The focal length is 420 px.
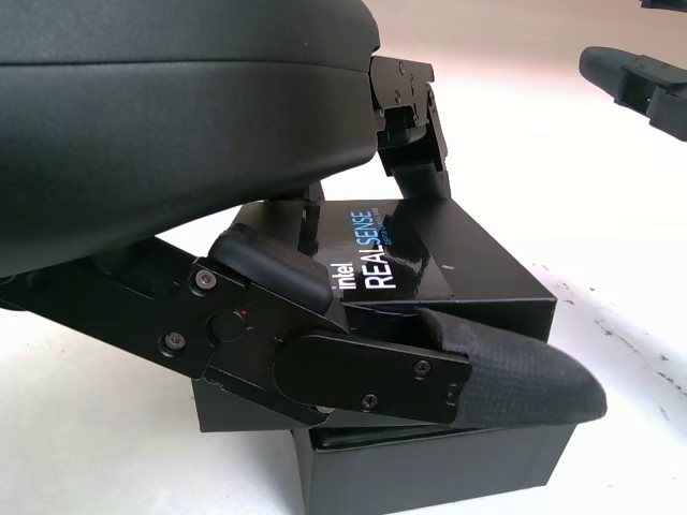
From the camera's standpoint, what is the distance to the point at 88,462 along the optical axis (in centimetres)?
7.9

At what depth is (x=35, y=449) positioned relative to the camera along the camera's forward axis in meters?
0.08

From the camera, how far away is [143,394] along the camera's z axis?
0.09 metres

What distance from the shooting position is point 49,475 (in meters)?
0.08

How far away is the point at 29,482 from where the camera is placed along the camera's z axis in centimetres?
7.6

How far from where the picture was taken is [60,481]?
0.08 meters

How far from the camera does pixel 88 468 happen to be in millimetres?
78

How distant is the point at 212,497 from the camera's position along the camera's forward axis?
79 mm

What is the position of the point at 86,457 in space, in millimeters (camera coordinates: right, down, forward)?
(-49, 38, 79)

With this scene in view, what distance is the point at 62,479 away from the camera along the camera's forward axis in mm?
77
